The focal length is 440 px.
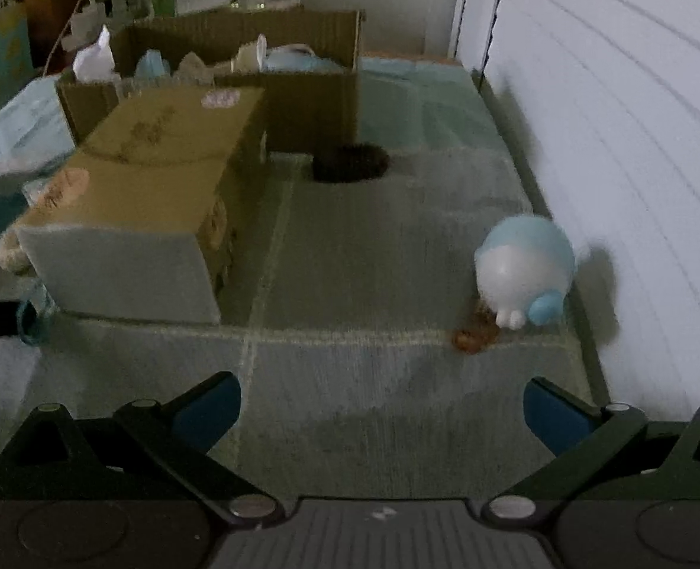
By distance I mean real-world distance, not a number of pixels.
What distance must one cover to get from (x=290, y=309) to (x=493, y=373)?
0.311ft

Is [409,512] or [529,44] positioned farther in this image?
[529,44]

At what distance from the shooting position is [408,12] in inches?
32.96

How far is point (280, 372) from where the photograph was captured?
0.180 metres

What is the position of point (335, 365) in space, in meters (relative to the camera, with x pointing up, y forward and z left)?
(-0.034, 0.182, 0.006)

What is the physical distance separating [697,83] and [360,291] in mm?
176

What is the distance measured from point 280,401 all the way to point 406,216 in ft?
0.400

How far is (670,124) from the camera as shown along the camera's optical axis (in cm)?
13.9

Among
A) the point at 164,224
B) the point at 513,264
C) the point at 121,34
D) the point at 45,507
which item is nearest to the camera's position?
the point at 45,507

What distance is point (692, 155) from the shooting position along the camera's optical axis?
12.7 cm

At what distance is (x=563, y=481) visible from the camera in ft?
0.200

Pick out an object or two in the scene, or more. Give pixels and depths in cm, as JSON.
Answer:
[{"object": "blue-white plush toy", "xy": [522, 274], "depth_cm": 17.5}]

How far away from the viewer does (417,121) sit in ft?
1.050

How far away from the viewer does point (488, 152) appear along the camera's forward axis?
0.952 feet

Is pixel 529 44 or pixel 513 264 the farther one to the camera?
pixel 529 44

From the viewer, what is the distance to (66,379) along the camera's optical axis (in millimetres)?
171

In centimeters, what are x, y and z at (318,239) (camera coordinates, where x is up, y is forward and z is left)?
(2.3, 22.8, 1.7)

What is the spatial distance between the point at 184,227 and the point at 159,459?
0.343 ft
